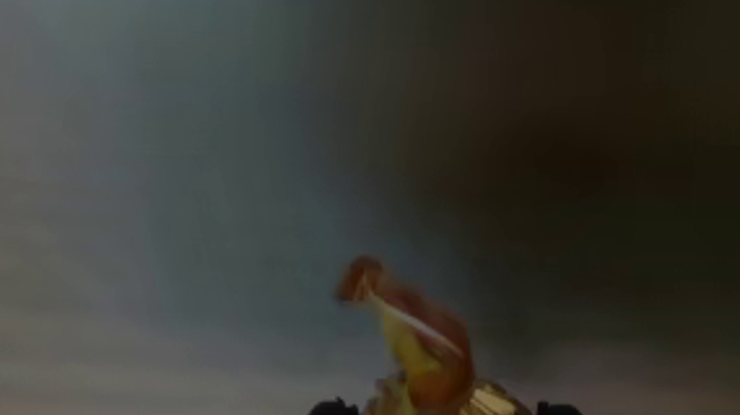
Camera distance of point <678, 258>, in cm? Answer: 12.3 centimetres
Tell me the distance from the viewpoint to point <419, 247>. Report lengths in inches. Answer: 4.9 inches
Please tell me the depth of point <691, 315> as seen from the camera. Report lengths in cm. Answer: 12.6 centimetres
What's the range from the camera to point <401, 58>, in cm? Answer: 11.3 centimetres
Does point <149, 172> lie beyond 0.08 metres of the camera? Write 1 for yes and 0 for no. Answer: 1
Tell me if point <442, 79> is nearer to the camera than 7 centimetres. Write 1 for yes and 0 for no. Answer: 0
